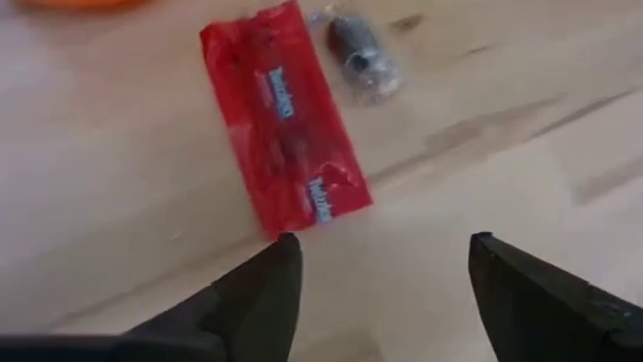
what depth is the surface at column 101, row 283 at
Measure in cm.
18.5 centimeters
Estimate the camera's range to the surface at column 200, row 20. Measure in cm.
20.7 centimeters
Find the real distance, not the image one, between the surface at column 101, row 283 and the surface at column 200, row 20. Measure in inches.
5.2 inches
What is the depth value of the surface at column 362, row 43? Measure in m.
0.203 meters
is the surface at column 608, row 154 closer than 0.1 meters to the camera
no
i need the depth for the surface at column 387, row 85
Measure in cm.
20.6 centimeters
